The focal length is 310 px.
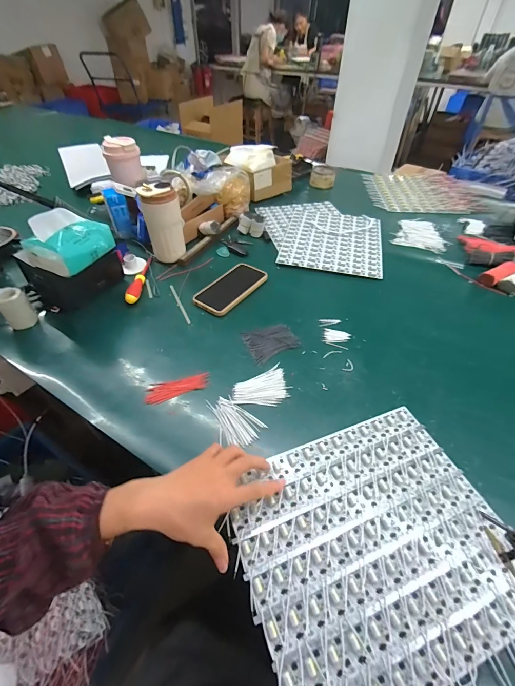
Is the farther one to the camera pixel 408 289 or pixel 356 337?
pixel 408 289

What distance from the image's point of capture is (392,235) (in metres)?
0.831

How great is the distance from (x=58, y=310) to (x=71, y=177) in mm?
734

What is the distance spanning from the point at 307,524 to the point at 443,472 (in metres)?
0.191

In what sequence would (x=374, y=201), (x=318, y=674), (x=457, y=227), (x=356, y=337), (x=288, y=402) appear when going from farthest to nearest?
(x=374, y=201)
(x=457, y=227)
(x=356, y=337)
(x=288, y=402)
(x=318, y=674)

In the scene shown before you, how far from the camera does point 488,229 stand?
85.5 centimetres

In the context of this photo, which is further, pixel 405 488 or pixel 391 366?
pixel 391 366

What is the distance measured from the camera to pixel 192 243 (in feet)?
2.537

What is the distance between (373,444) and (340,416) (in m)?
0.057

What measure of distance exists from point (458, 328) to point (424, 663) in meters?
0.504

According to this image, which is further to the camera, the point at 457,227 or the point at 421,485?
the point at 457,227

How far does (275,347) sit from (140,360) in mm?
236

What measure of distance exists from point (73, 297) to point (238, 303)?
12.43 inches

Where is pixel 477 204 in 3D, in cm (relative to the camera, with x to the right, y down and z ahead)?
(67.5, -42.5, 95.1)

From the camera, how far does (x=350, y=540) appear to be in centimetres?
34.3

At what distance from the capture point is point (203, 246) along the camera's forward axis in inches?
30.35

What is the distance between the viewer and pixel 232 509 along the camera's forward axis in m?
0.366

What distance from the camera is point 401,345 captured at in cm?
54.9

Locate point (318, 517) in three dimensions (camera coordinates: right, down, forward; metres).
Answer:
(0.071, 0.201, 0.359)

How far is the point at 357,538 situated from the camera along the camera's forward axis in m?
0.344

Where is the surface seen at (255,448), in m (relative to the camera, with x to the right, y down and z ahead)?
(-0.003, 0.144, 0.423)

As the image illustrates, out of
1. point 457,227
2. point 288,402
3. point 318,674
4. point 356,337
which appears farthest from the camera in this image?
point 457,227

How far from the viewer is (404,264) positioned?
0.733 m
